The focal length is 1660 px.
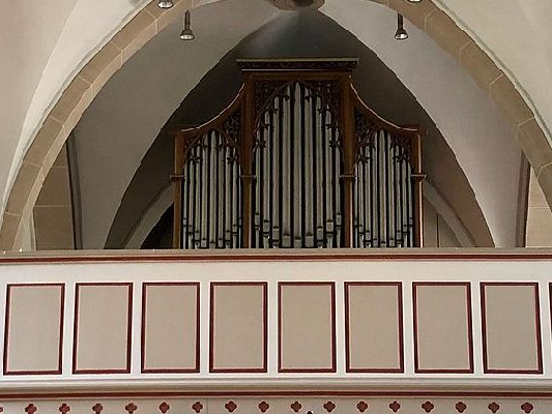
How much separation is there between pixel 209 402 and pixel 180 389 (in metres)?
0.19

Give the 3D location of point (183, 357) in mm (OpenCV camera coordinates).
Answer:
(-568, 929, 10216)

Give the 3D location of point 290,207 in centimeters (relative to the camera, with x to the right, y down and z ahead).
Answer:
(14, 1, 1619)

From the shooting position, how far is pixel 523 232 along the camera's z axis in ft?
56.2

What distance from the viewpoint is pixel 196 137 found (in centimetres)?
1657

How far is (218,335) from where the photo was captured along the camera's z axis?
10264 mm

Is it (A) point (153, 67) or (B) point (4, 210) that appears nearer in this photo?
(B) point (4, 210)

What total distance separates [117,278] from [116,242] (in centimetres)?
876

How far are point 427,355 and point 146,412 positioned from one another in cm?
176

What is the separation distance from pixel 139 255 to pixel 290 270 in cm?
95

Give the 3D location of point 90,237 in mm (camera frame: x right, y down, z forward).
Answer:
(-1987, 328, 17756)

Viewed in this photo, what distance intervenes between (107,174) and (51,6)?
5.25 meters

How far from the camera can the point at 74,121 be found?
510 inches

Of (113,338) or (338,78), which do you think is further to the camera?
(338,78)

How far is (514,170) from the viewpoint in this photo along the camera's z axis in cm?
1743

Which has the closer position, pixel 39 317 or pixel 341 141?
pixel 39 317

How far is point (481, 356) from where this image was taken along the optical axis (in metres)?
10.2

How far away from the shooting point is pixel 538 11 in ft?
42.1

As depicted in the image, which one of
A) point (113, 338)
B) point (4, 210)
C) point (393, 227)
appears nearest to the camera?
point (113, 338)

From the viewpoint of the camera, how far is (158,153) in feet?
63.0

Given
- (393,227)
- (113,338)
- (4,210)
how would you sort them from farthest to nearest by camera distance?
1. (393,227)
2. (4,210)
3. (113,338)

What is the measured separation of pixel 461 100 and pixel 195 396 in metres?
7.60

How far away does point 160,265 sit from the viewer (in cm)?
1039
